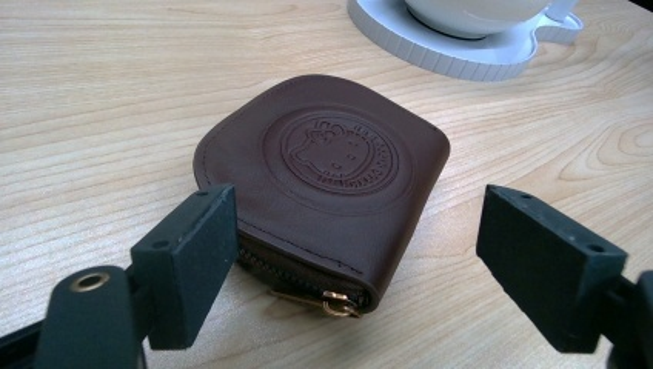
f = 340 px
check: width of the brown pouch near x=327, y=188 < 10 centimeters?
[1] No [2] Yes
2
